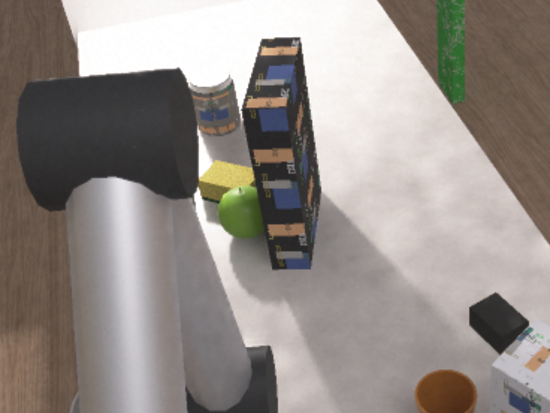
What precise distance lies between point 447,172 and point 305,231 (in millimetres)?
310

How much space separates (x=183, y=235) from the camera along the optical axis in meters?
0.624

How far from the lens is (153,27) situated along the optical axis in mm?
1927

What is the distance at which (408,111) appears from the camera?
60.57 inches

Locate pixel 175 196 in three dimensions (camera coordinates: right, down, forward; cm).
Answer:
(-6.3, -0.6, 55.8)

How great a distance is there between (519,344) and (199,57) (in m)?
1.142

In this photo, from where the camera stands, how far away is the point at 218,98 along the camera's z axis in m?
1.503

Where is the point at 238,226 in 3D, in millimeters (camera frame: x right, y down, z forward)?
(-54, 30, 1285)

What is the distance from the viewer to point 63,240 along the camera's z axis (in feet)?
9.526

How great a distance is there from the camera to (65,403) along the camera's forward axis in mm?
2366

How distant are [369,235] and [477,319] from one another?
0.833ft

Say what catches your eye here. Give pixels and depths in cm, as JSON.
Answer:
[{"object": "box", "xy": [496, 322], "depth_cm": 107.4}, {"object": "cup", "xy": [446, 401], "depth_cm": 99.8}, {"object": "jar", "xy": [214, 101], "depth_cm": 150.4}]

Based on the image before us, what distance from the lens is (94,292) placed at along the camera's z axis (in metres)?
0.534

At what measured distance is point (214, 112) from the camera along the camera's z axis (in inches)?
59.83
